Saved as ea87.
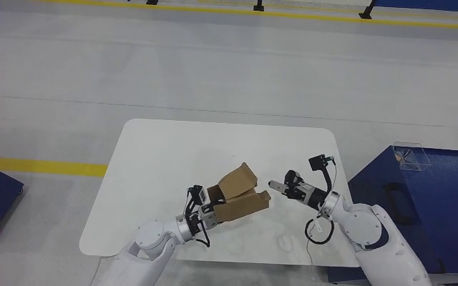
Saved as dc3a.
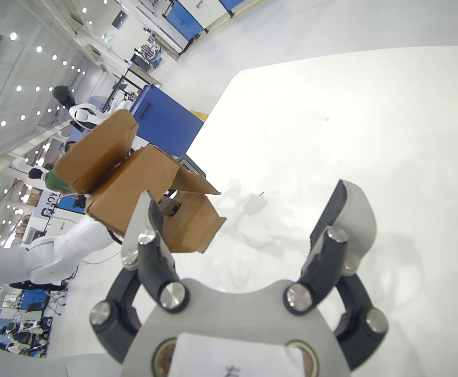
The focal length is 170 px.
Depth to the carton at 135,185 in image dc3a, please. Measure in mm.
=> 153 mm
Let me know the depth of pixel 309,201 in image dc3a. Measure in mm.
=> 315 mm
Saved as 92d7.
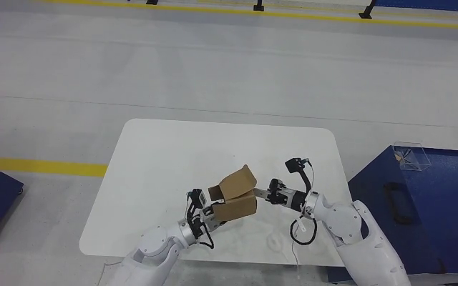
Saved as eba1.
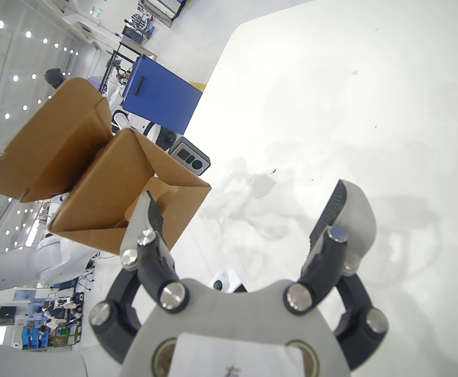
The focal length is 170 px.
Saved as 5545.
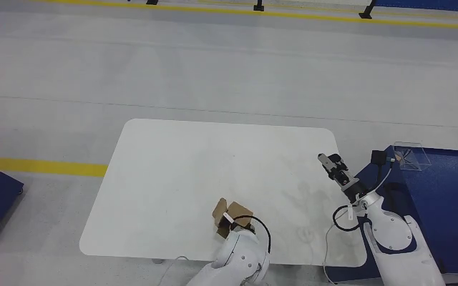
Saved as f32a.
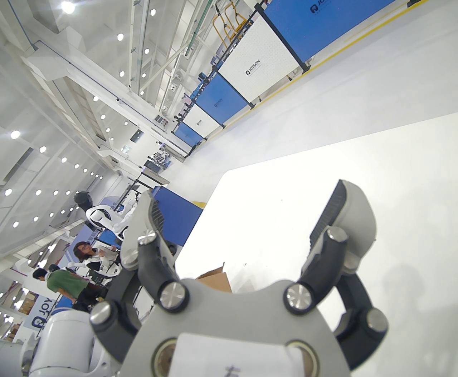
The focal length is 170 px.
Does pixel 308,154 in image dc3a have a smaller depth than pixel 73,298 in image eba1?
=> yes
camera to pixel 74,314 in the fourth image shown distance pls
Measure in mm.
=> 3743 mm
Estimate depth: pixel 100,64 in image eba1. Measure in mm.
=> 4618 mm
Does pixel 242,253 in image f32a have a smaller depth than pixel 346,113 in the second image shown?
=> no
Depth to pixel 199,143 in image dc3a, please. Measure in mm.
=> 687 mm
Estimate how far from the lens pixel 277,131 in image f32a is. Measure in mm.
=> 2416 mm
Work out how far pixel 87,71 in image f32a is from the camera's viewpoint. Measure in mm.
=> 3363 mm
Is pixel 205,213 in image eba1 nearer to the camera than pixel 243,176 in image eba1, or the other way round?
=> pixel 243,176 in image eba1
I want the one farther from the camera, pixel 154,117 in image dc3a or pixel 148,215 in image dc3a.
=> pixel 154,117 in image dc3a
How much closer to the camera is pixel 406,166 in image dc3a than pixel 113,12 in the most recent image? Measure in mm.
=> 2999 mm
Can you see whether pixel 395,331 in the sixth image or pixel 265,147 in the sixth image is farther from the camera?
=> pixel 265,147 in the sixth image
